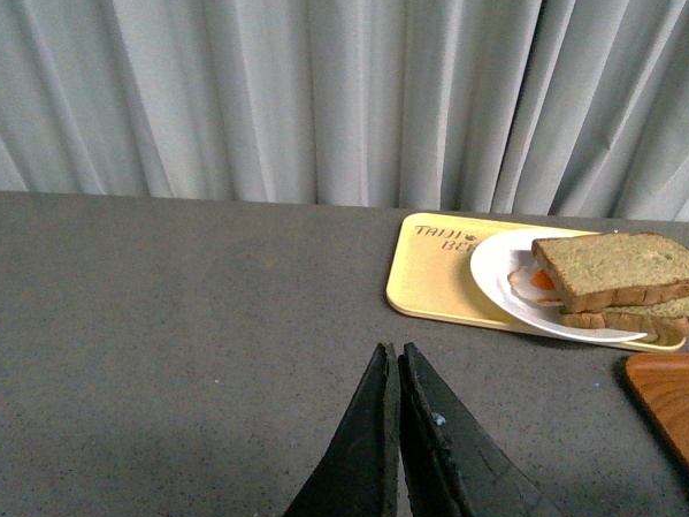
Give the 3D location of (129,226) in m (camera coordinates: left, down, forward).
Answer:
(0.314, -0.047, 0.674)

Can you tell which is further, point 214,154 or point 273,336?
point 214,154

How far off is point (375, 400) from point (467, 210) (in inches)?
26.38

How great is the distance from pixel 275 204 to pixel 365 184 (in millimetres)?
147

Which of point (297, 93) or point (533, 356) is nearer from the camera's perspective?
point (533, 356)

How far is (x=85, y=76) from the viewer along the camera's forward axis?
0.641 m

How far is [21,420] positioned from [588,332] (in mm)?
505

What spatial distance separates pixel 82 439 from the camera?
364 millimetres

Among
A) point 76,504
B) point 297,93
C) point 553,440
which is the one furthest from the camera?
point 297,93

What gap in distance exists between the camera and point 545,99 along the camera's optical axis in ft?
1.948

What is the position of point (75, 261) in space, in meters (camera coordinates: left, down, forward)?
(0.345, 0.004, 0.590)

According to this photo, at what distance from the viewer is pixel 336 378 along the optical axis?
16.37 inches

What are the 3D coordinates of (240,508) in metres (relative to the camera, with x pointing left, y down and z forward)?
(0.072, 0.173, 0.316)

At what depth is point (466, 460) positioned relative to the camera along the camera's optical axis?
0.065 metres

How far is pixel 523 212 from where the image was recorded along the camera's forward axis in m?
0.694

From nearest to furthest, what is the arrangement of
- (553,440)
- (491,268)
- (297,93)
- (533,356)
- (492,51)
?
(553,440), (533,356), (491,268), (492,51), (297,93)

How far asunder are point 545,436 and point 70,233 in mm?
651

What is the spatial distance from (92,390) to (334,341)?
0.222m

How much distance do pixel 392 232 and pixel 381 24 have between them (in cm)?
27.0

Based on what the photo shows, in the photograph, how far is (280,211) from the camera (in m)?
0.716

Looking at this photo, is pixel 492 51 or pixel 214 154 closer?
pixel 492 51

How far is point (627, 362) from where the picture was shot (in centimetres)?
41.8

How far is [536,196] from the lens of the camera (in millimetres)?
674
